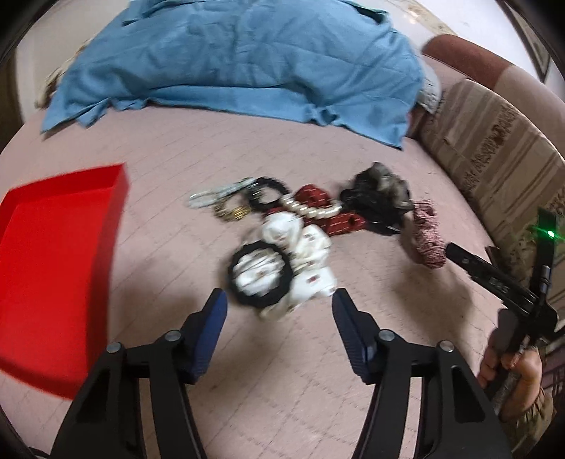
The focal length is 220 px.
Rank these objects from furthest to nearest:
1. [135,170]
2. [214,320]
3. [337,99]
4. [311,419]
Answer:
[337,99]
[135,170]
[311,419]
[214,320]

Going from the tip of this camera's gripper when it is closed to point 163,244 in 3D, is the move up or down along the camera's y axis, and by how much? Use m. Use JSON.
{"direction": "up", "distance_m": 0.028}

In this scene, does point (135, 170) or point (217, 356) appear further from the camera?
point (135, 170)

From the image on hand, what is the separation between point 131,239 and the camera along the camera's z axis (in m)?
0.177

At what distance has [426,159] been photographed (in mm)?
503

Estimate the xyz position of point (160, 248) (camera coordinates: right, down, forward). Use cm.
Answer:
(-11.2, 1.1, 18.1)

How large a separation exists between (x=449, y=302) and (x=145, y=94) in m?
0.680

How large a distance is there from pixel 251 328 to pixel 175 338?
3.86 inches

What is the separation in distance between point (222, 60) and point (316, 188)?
1.183 feet

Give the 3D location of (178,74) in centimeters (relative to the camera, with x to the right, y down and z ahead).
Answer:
(-21.3, -33.8, 32.0)

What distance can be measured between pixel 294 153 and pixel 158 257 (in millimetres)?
248

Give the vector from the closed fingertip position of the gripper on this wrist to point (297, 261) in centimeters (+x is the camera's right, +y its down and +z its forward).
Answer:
(1.4, -1.5, 4.7)

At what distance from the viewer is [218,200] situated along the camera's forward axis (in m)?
0.228

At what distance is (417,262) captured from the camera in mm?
248

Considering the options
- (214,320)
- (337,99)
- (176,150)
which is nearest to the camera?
(214,320)

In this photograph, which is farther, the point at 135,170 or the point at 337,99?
the point at 337,99

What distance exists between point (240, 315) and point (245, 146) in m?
0.244

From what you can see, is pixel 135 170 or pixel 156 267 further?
pixel 135 170

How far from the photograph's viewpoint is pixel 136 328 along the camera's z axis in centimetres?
13.2

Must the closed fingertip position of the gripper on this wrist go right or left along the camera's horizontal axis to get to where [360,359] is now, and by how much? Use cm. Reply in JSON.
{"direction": "right", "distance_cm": 3.1}

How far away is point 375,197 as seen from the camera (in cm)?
23.6

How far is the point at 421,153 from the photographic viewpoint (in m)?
0.518

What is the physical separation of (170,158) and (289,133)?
0.688 ft

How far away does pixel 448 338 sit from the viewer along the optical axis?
18.5cm

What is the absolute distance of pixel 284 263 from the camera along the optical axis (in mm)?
165

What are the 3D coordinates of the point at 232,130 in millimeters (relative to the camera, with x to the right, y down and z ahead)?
(-81, -180, 328)

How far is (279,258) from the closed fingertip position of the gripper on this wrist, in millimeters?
41
